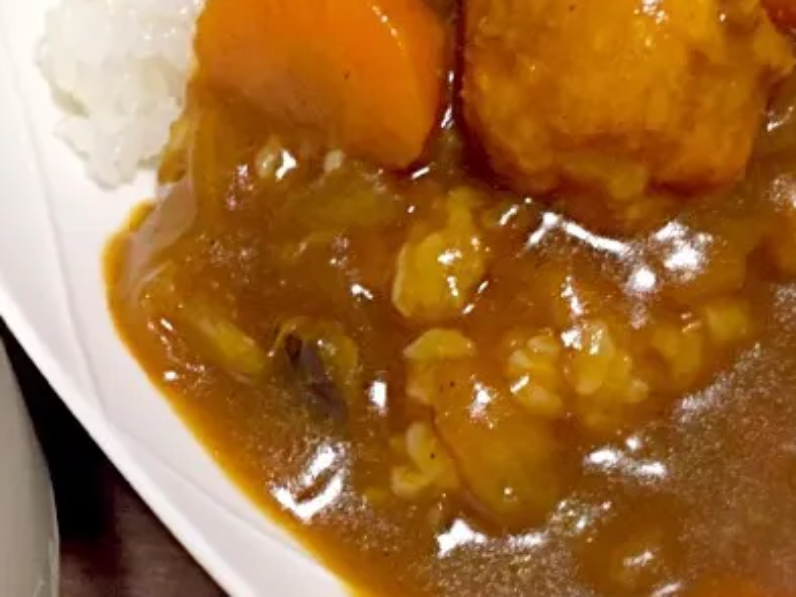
Question: Depth reading at the meatball?
Answer: Approx. 273 mm.

